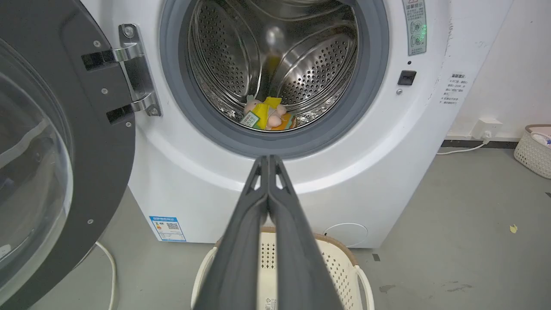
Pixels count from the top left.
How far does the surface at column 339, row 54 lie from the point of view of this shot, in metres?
Estimated at 0.655 m.

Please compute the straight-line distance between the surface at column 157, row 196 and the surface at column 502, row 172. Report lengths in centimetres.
Roughly 130.9 cm in a straight line.

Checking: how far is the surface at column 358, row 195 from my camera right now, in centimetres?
The depth is 44.4 cm.

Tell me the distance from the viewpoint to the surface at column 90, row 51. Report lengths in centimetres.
24.7 cm from the camera.

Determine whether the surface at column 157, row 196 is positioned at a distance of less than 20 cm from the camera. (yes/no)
No.

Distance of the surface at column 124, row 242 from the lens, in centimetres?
About 60.8 cm from the camera.

